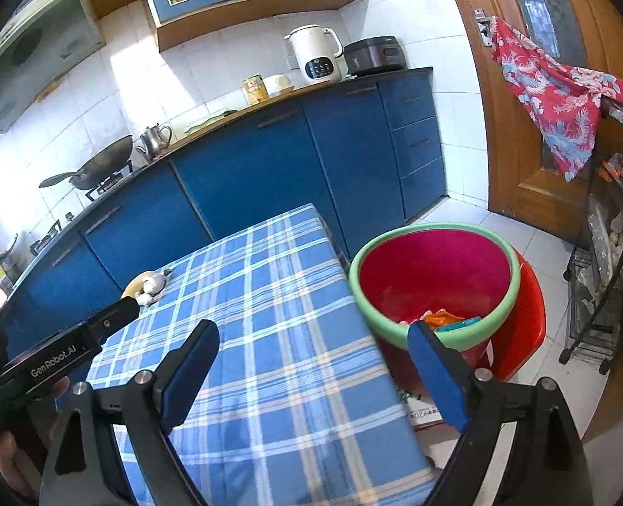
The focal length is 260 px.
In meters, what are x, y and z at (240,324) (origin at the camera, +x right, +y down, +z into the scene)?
(-0.099, 0.100, 0.339)

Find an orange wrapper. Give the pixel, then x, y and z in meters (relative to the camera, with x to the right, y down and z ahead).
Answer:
(441,317), at (0.249, 0.124, 0.436)

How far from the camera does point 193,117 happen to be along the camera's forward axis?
1.032m

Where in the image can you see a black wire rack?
[610,247]

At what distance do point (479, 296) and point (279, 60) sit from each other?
1409mm

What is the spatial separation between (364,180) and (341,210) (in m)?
0.168

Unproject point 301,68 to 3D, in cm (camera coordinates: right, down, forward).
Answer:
(-4.5, -79.1, 89.2)

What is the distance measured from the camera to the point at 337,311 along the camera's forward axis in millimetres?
304

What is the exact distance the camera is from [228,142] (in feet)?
2.364

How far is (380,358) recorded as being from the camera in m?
0.236

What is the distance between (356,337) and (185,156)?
0.705 meters

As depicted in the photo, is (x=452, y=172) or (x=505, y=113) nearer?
(x=505, y=113)

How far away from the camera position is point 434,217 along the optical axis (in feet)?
4.218

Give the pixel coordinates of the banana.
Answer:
(140,282)

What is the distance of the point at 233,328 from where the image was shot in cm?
33.8

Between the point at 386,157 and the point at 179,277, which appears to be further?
the point at 386,157

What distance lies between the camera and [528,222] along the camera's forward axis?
3.107ft

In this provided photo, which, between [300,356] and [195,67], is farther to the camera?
[195,67]

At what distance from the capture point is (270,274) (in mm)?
409

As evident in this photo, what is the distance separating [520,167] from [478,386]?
128.0 centimetres
